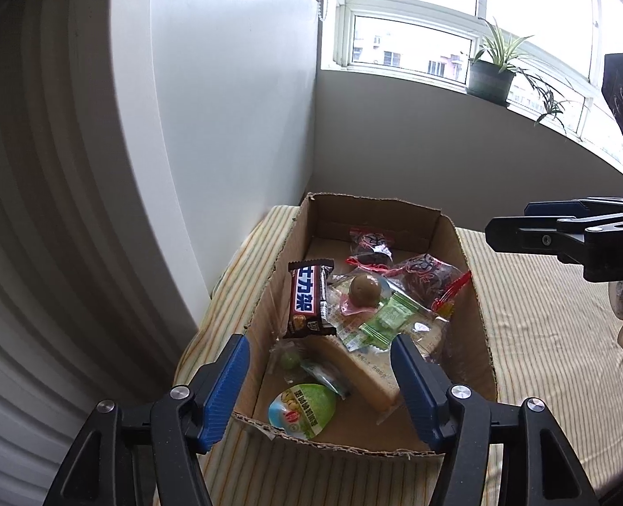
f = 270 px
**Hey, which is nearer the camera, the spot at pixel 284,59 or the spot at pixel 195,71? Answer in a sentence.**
The nearer to the camera, of the spot at pixel 284,59 and the spot at pixel 195,71, is the spot at pixel 195,71.

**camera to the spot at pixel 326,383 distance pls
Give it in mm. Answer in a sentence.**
The spot at pixel 326,383 is at a depth of 178 millimeters.

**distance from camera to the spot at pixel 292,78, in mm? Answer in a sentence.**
Relative to the camera, the spot at pixel 292,78 sits at a depth of 423 millimeters.

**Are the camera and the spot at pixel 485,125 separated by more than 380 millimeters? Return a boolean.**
true

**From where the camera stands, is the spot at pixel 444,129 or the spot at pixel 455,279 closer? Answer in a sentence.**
Weighing the spot at pixel 444,129 against the spot at pixel 455,279 for camera distance, the nearer is the spot at pixel 455,279.

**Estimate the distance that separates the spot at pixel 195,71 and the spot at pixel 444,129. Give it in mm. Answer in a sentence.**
The spot at pixel 195,71 and the spot at pixel 444,129 are 685 millimeters apart.

